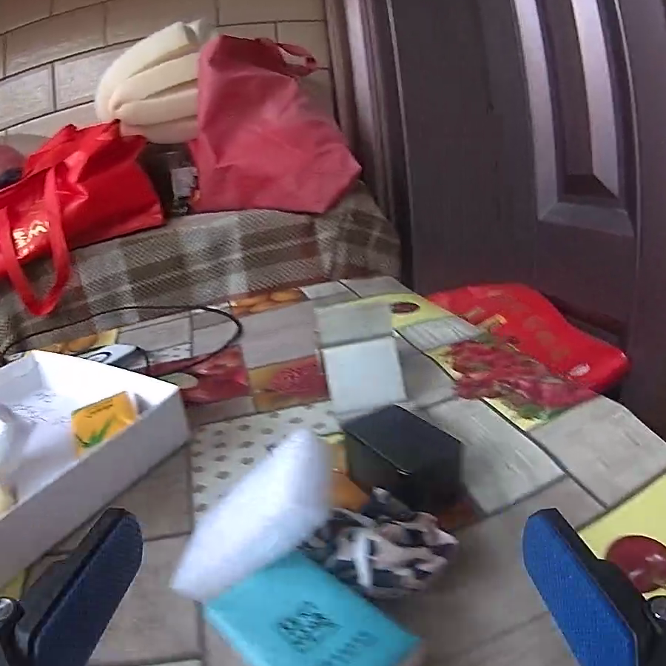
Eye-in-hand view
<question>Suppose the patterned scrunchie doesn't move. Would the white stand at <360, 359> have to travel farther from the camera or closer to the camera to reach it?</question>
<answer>Closer.</answer>
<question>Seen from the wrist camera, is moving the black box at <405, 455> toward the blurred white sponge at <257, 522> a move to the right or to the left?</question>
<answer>Left.</answer>
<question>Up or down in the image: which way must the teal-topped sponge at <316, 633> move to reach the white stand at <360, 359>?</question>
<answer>Up.</answer>
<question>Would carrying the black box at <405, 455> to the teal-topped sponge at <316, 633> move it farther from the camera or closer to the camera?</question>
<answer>Closer.</answer>
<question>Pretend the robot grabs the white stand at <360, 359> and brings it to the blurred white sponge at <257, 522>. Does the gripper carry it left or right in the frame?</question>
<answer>Left.</answer>
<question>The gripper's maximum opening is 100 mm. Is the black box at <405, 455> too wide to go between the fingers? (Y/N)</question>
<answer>N.</answer>
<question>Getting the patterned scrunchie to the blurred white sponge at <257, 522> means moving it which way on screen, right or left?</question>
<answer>Left.</answer>
